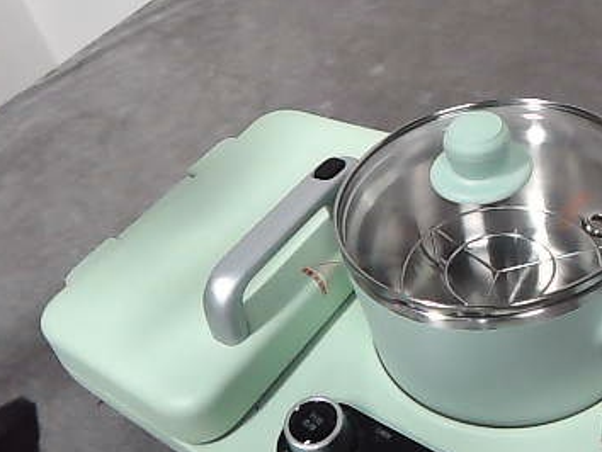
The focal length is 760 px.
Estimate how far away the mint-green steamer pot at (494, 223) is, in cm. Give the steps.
Physical size: about 17.2 cm
Edges: (500, 425), (533, 100)
Size in pixels = sqrt((533 - 500)^2 + (425 - 100)^2) = 327 px
Depth = focal length * physical size / size in pixels = 760 * 17.2 / 327 = 40.0 cm
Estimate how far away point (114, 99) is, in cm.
86.9
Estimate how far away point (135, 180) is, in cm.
74.0
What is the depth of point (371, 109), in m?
0.724
